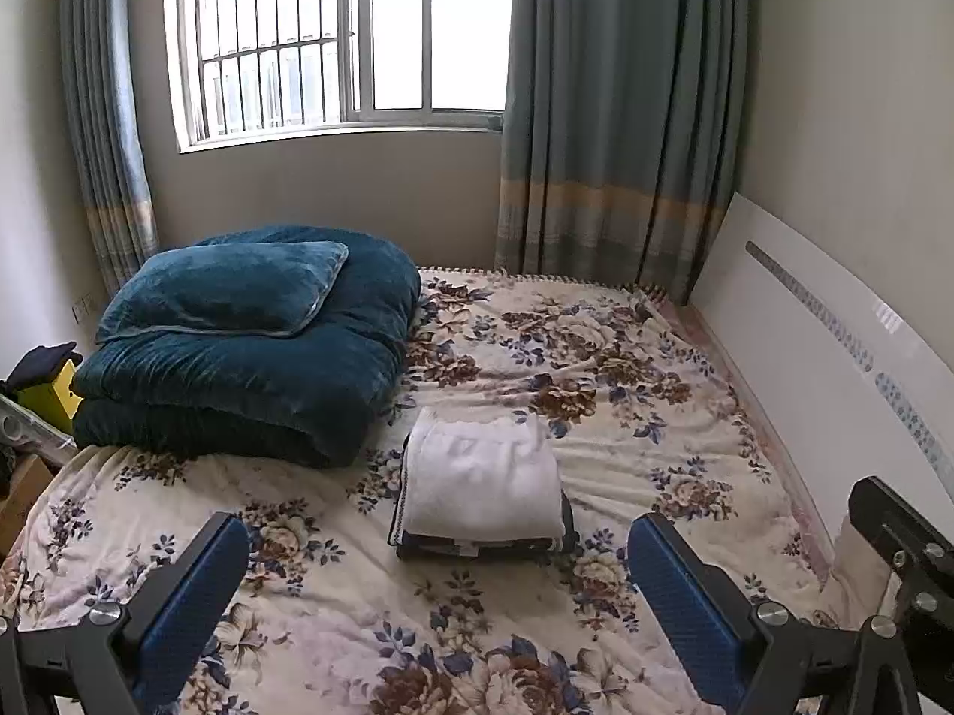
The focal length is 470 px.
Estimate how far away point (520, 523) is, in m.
0.711
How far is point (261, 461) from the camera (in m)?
0.942
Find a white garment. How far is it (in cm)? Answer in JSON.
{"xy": [482, 483], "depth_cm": 74.5}
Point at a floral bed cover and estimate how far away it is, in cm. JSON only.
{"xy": [433, 659], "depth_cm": 62.8}
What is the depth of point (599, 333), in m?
1.332
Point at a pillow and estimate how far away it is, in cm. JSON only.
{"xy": [225, 288], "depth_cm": 103.0}
